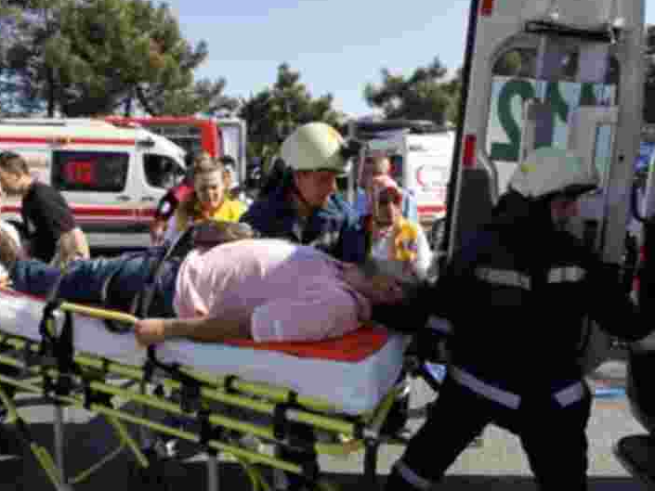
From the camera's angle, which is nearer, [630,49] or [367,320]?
[367,320]

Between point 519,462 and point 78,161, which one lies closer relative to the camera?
point 519,462

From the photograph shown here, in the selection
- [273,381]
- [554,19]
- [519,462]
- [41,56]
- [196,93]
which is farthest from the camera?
[196,93]

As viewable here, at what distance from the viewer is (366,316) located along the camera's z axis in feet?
6.69

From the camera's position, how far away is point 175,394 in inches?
83.1

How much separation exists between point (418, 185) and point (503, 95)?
25.6 ft

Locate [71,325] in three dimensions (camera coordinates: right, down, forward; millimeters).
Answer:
(-1016, 316, 2137)

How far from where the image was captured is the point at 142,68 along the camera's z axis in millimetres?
22801

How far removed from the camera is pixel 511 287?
1.94m

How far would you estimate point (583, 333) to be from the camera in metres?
2.58

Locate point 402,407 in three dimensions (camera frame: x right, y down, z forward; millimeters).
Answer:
(354, 767, 2649)

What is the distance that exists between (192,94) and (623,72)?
25758 millimetres

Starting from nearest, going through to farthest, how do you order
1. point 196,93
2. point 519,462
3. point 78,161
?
point 519,462 → point 78,161 → point 196,93

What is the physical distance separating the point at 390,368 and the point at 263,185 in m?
1.28

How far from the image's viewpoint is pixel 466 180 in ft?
8.89

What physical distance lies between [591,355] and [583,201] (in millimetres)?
715

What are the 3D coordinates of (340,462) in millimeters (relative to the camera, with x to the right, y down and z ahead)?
(70, 1230, 3139)

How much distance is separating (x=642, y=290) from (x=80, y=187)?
961 centimetres

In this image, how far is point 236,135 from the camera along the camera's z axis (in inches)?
612

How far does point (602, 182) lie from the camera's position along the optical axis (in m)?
2.55

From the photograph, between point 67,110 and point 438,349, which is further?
point 67,110

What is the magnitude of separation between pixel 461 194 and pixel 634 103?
2.70 feet

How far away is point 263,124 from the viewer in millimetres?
28584
